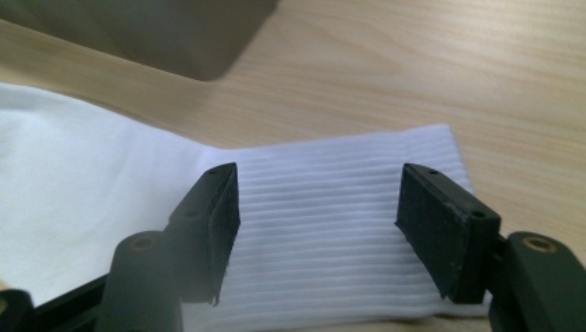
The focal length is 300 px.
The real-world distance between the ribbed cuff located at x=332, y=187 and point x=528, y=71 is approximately 11 cm.
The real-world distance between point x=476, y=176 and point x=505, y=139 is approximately 2 cm.
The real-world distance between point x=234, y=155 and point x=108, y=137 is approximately 7 cm.
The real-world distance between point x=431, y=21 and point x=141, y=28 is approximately 15 cm.
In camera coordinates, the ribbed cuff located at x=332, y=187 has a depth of 12 cm.
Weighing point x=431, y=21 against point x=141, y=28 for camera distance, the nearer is point x=141, y=28.
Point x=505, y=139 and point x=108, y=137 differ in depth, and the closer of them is point x=505, y=139.
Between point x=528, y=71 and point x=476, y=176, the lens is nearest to point x=476, y=176.
